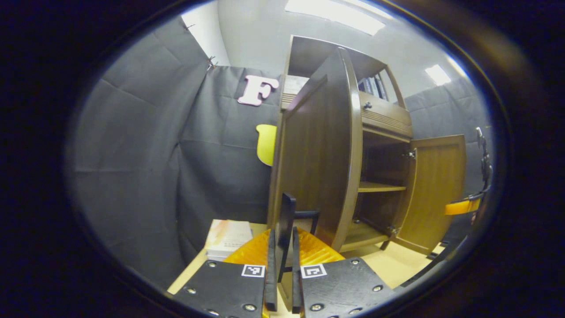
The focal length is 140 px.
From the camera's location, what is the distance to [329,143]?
15.5cm

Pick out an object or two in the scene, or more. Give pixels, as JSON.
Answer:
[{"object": "dark handle", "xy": [286, 227]}]

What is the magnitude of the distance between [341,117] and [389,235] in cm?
60.8

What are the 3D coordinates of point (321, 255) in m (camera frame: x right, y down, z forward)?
(0.028, 0.078, 0.078)

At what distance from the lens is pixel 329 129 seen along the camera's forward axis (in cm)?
15.5

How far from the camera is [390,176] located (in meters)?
0.513

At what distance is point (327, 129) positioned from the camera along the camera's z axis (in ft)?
0.528

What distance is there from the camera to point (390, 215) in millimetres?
424

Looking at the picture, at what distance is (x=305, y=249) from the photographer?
8.9cm

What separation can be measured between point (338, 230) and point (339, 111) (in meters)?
0.141

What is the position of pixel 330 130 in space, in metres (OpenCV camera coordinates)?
(0.056, -0.041, 0.153)

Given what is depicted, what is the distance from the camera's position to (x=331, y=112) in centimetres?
15.2

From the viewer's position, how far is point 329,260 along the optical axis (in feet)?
0.232

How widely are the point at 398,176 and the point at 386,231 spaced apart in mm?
278
